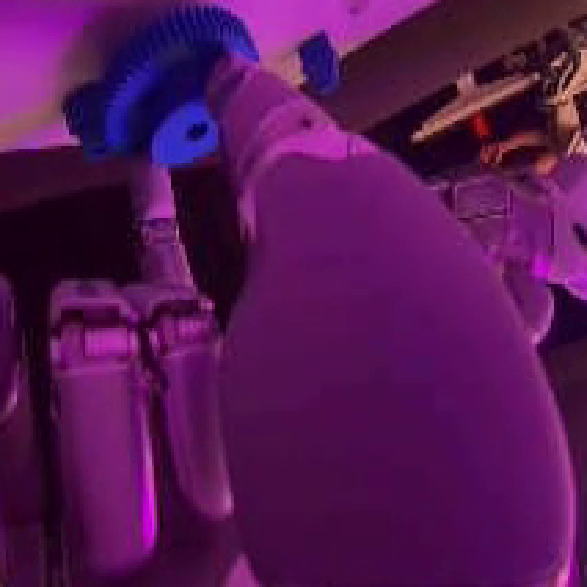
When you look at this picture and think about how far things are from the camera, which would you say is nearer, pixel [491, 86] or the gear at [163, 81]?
gear at [163, 81]
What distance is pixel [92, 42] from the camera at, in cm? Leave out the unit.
10.3
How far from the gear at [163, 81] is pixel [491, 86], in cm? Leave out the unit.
159.0
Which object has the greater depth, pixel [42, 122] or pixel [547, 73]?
pixel [547, 73]
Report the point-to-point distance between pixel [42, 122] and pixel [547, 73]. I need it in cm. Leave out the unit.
160.0
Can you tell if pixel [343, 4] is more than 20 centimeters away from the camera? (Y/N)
N
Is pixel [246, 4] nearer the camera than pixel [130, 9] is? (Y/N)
N
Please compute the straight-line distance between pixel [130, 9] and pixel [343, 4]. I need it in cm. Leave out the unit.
10.7
